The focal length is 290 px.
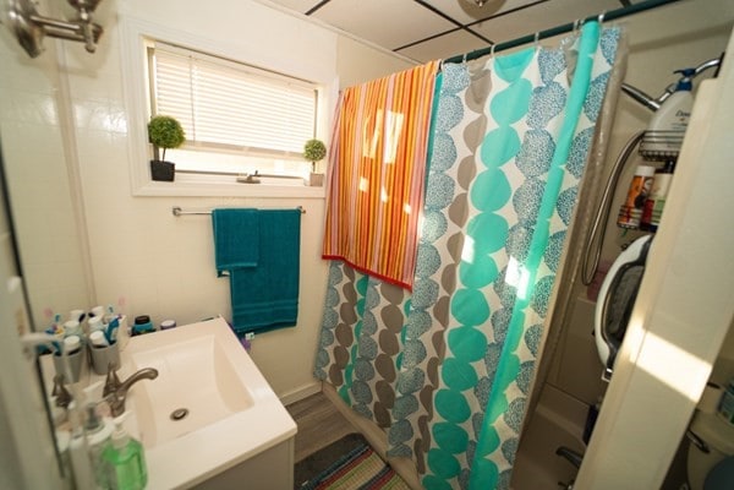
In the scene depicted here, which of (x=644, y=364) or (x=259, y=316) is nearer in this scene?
(x=644, y=364)

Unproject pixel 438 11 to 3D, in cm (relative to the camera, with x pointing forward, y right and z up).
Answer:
(130, 32, 105)

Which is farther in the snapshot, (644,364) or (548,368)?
(548,368)

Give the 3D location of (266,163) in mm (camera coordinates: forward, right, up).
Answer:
(1636, -574, 462)

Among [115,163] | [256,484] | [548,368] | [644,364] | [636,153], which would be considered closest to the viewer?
[644,364]

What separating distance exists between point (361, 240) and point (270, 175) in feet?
2.13

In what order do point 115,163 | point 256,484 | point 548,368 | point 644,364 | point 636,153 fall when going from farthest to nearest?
point 548,368 > point 636,153 > point 115,163 > point 256,484 > point 644,364

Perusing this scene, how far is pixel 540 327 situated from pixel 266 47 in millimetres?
1679

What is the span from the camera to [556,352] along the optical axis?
5.52 feet

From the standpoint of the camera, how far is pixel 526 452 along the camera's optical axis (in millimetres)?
1616

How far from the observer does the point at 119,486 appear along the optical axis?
642mm

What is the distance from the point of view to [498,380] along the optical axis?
1.00 m

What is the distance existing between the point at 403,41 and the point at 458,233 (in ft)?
4.02

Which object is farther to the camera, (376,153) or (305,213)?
(305,213)

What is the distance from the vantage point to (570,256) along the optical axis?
1174 millimetres

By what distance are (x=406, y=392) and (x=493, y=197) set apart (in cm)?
96

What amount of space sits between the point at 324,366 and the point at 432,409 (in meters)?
0.86

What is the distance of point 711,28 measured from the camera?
1185 mm

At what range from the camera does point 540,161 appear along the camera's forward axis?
904 millimetres

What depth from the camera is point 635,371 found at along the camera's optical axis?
0.62m

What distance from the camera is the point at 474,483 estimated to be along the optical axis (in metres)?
1.09

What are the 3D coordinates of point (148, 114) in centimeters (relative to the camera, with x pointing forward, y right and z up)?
(125, -95, 57)

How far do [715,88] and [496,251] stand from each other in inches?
24.5
